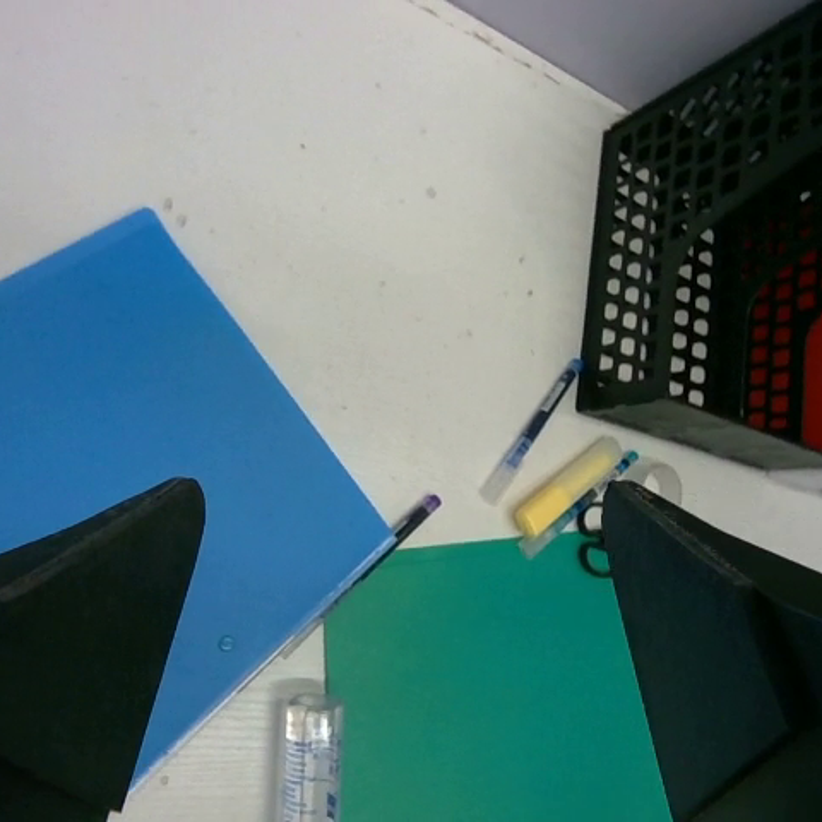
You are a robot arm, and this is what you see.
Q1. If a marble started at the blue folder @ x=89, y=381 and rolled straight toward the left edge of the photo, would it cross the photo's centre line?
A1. No.

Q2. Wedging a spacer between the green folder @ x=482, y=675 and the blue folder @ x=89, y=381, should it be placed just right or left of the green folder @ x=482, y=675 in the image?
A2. Left.

